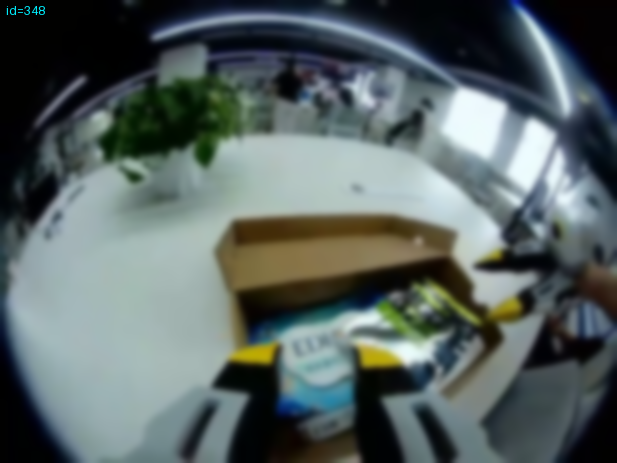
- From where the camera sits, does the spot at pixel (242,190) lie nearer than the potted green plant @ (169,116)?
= no
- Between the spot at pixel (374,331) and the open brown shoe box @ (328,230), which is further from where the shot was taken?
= open brown shoe box @ (328,230)
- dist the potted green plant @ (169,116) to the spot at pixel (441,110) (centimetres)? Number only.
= 558.4
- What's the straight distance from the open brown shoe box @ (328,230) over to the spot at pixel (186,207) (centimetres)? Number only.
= 31.6
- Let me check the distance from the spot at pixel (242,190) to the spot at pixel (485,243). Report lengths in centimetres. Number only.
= 73.1
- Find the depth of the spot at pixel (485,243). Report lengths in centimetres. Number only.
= 49.1
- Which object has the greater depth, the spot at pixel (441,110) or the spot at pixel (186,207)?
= spot at pixel (441,110)
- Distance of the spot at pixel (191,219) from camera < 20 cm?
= no
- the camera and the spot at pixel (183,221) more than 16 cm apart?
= yes
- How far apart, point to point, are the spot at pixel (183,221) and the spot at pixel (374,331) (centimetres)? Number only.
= 39.2
